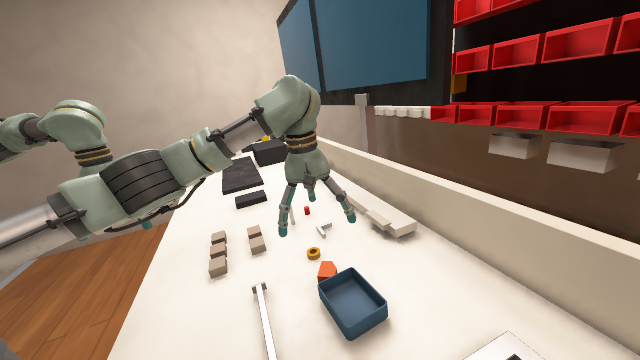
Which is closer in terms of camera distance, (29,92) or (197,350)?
(197,350)

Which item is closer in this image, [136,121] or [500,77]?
[500,77]

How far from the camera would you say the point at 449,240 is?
0.664 meters

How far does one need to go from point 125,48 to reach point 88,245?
7.711 ft

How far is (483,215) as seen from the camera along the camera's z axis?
1.787ft

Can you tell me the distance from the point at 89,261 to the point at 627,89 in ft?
14.195

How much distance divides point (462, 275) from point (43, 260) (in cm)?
416.3

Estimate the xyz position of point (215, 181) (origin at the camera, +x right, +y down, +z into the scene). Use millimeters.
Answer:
(-667, 10, 1512)

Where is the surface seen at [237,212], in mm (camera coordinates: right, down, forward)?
(-362, 143, 1040)

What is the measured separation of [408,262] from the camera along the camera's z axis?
0.613 m

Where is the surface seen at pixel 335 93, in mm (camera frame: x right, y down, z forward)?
(85, -472, 1294)

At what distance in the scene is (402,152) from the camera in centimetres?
387.5

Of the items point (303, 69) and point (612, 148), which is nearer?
point (612, 148)

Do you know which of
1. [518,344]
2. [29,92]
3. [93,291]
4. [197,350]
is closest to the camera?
[518,344]

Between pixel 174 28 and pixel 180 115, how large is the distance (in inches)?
36.73

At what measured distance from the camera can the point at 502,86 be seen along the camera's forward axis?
1535 millimetres

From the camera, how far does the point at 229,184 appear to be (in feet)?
4.384

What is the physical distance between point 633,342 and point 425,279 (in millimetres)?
302

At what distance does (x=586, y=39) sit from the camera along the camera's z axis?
1.071 metres

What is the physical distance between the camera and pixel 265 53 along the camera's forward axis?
3.019 meters

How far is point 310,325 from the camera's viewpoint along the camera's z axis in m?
0.489

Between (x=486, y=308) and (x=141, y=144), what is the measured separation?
3.460 metres

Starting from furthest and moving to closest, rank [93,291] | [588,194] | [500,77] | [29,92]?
1. [29,92]
2. [93,291]
3. [588,194]
4. [500,77]
